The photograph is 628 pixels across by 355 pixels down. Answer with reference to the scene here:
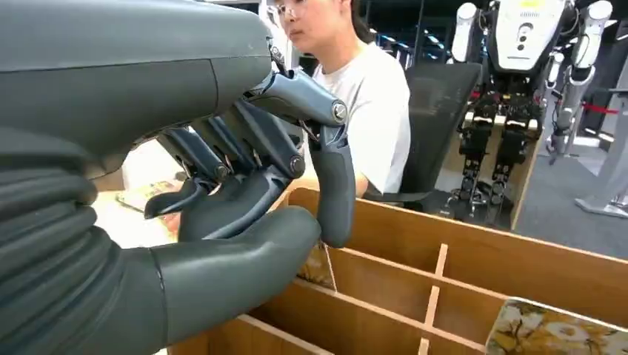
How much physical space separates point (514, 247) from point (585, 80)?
1858 mm

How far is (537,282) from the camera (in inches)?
6.07

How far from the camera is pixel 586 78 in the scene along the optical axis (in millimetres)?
1496

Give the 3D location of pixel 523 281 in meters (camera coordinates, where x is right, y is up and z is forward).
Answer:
(0.103, -0.051, 0.157)

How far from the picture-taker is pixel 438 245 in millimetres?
175

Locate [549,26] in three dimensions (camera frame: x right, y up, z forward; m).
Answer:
(1.087, 0.713, 1.471)

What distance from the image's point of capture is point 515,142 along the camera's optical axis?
175.5 centimetres

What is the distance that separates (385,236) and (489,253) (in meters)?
0.056

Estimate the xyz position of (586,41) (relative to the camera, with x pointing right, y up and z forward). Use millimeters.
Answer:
(1248, 639, 1462)

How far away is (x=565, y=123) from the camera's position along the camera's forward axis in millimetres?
1632

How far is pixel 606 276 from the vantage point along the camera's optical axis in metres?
0.141

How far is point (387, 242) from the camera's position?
0.190 m

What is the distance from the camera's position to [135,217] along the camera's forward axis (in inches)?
16.65

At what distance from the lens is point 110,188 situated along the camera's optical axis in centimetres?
50.8

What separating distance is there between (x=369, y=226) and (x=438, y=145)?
2.146 ft
